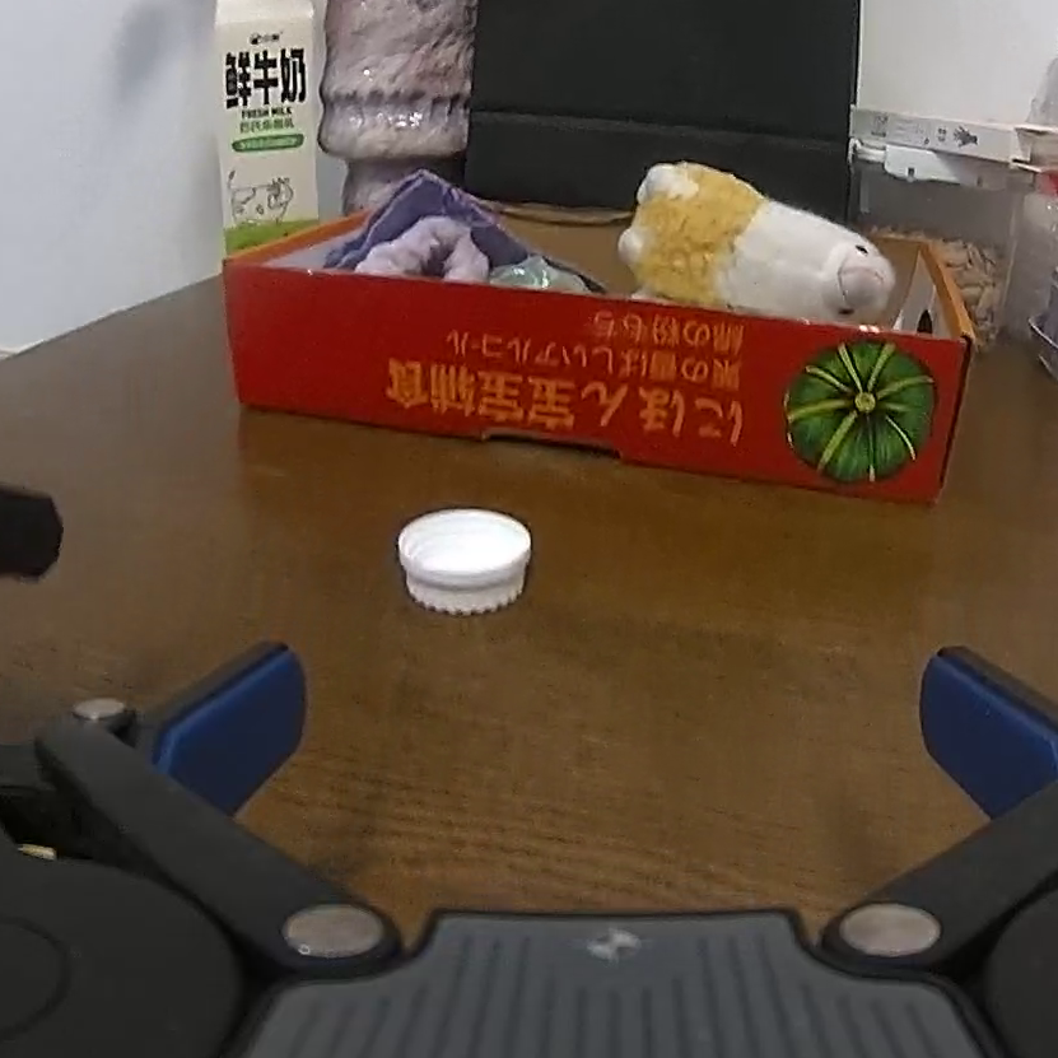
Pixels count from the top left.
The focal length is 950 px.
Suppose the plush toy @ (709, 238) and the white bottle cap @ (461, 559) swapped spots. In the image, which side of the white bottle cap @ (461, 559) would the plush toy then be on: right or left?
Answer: Left
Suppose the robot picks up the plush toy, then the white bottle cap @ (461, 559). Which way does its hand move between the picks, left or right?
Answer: Left
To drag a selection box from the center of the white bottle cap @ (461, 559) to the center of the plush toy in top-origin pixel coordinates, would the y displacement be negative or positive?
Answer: Negative
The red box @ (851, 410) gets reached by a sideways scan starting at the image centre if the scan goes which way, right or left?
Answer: Right
